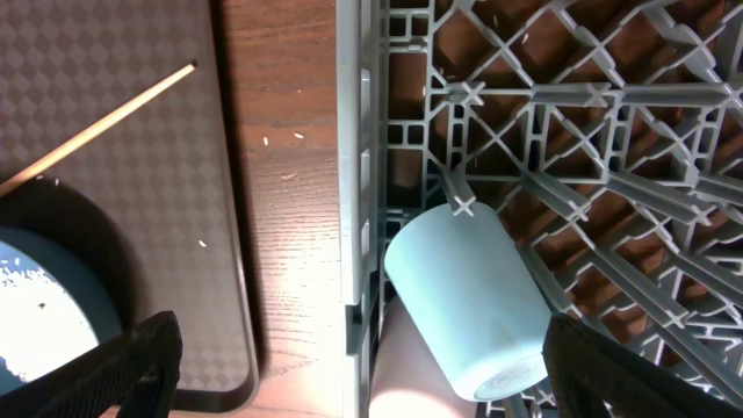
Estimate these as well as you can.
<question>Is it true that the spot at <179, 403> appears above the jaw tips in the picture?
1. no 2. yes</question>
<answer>1</answer>
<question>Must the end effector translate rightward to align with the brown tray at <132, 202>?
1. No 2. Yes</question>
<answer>1</answer>
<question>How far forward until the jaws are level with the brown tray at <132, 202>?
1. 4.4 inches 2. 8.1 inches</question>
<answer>2</answer>
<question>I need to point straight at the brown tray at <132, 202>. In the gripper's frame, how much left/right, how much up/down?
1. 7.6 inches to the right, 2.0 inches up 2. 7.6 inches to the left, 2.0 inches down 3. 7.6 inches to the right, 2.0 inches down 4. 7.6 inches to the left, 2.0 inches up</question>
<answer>2</answer>
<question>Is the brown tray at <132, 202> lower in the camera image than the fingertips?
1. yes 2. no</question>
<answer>2</answer>
